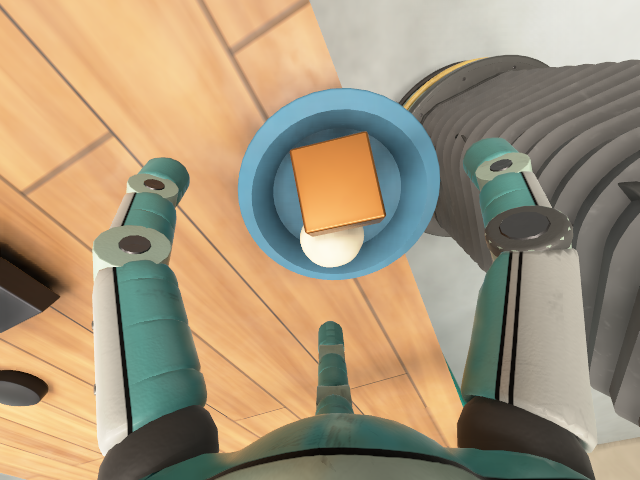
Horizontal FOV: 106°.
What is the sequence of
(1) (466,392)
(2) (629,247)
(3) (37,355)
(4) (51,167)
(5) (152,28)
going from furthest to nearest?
(3) (37,355)
(2) (629,247)
(4) (51,167)
(5) (152,28)
(1) (466,392)

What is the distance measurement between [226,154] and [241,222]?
6.2 centimetres

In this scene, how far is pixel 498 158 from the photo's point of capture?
0.09 meters

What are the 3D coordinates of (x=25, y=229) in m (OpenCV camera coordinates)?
(-0.277, -0.010, 0.227)

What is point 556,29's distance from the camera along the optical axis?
78.4 centimetres

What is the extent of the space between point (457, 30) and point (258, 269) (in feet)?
3.32

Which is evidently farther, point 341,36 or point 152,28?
point 341,36

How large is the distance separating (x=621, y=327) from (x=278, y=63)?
46.5 centimetres

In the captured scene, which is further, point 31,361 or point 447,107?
point 447,107

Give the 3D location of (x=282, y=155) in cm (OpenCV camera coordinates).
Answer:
(-2.9, -6.5, 18.6)

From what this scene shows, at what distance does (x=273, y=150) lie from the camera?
0.571ft

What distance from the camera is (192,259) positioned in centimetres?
25.1

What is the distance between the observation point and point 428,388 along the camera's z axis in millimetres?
404

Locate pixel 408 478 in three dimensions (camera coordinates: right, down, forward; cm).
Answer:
(0.8, 2.2, 2.2)

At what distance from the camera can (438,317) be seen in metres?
1.52

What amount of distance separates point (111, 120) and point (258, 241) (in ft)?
0.46

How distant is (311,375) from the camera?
1.225 feet

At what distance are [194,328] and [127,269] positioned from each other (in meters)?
0.29

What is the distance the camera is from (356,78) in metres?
0.84

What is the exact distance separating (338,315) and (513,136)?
0.40 metres

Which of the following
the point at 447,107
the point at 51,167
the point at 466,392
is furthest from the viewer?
the point at 447,107

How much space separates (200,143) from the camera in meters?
0.19

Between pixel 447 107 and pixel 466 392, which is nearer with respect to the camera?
pixel 466 392
